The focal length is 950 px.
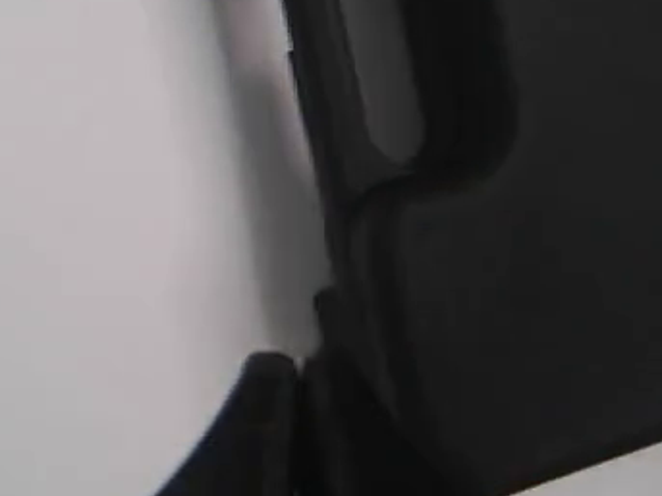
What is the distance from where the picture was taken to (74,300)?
27.6cm

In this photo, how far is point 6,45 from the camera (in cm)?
26.5

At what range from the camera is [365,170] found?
24.3 centimetres

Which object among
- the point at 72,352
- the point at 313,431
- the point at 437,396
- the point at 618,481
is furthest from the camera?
the point at 618,481

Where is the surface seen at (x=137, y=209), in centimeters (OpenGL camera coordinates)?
(-5.7, 1.1, -27.8)

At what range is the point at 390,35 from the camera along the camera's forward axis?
29.0 centimetres

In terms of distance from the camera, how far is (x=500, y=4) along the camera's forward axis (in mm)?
235

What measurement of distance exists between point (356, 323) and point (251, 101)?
81mm

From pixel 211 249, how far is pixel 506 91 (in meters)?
0.100

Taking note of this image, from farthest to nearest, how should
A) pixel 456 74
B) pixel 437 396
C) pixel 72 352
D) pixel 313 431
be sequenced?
pixel 72 352, pixel 456 74, pixel 437 396, pixel 313 431

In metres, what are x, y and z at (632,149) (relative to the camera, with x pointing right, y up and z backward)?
(0.076, 0.025, -0.245)

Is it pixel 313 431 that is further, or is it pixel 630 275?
pixel 630 275

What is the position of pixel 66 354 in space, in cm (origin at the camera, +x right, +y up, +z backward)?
(-7.7, -3.1, -27.7)

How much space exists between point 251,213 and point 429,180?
0.066 meters

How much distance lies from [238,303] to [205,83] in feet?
0.219

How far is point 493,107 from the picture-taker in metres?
0.243

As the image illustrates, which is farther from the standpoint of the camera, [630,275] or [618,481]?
[618,481]

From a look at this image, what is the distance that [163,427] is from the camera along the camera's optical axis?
28.5 cm

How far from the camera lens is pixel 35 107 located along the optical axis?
26.9 centimetres

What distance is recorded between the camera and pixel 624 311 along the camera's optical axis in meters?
0.248

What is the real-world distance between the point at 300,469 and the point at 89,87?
0.642 ft

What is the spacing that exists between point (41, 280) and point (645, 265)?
166mm
